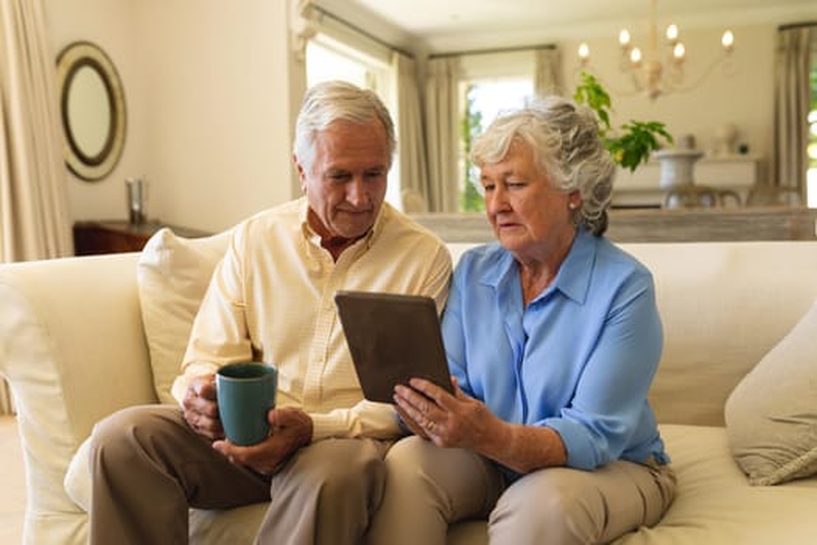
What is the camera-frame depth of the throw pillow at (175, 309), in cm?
176.0
